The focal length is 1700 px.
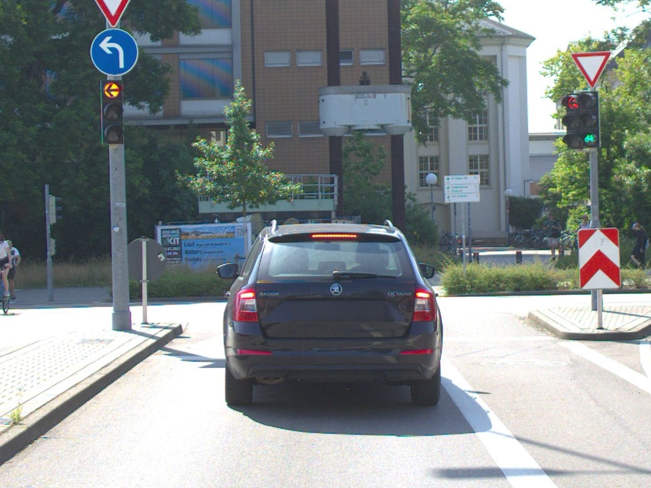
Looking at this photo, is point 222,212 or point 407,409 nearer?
point 407,409

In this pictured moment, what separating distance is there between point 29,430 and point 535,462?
10.9 ft

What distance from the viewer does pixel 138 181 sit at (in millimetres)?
61491

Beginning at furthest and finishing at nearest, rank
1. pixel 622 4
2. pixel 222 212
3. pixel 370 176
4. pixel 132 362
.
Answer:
pixel 622 4 > pixel 370 176 > pixel 222 212 > pixel 132 362

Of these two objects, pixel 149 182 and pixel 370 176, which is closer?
pixel 149 182

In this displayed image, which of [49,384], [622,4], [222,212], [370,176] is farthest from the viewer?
[622,4]

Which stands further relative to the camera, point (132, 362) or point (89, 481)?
point (132, 362)

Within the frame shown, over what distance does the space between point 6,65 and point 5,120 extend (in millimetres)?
2343

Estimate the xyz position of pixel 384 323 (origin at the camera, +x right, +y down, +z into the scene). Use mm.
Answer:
(449, 594, 12859)

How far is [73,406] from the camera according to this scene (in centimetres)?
1275

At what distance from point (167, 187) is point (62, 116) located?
24.4 feet

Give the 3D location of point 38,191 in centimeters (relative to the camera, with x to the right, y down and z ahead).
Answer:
(-1025, -188, 6083)

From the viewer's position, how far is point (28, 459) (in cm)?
1047

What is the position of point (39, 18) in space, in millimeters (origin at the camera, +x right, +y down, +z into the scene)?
(-9830, -7704, 58582)

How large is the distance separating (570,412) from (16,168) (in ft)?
155

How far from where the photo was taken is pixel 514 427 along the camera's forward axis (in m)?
12.4

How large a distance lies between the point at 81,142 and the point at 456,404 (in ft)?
156

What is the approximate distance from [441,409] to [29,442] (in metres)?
3.87

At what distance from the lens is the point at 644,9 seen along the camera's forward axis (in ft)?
260

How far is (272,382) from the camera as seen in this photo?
13120mm

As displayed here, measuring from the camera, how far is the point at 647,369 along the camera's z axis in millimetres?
17038

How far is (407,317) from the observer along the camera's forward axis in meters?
12.8

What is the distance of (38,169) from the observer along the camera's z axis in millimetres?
59845
